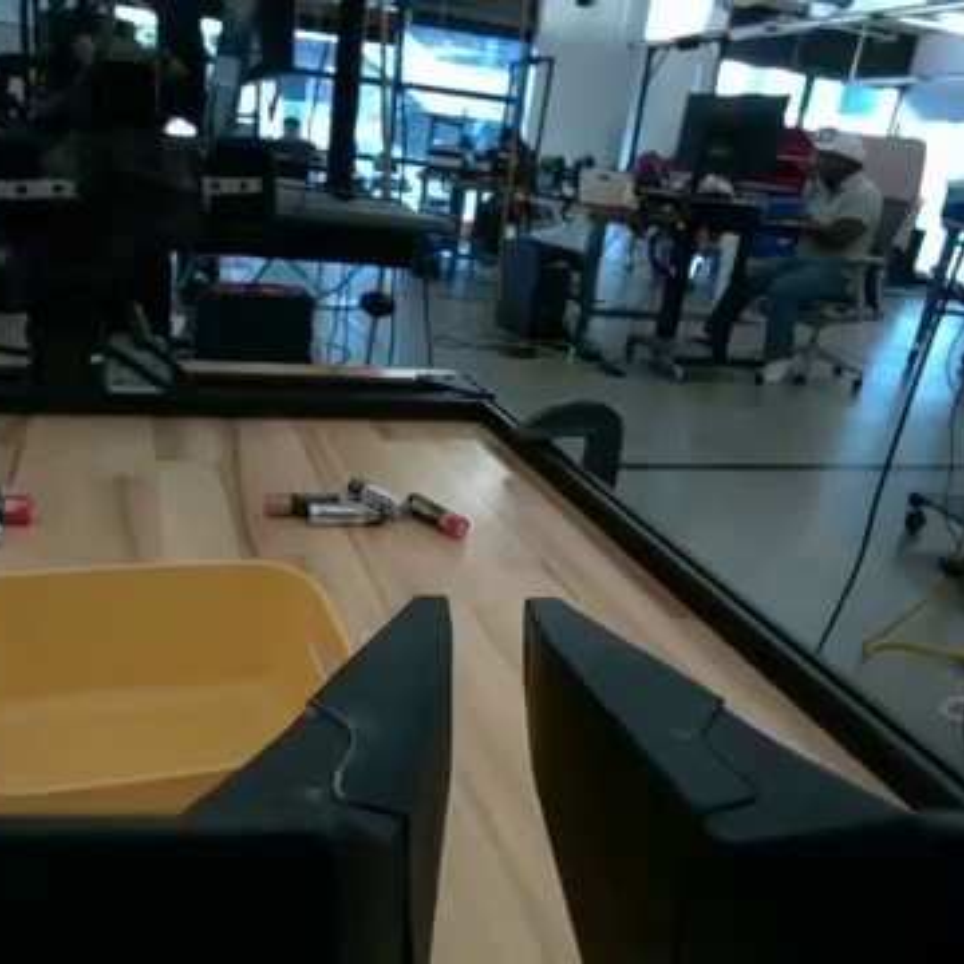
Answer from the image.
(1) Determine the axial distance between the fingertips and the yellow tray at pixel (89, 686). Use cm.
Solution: 22.1 cm
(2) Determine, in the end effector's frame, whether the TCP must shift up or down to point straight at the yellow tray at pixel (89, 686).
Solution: down
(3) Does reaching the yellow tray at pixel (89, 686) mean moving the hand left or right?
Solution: left
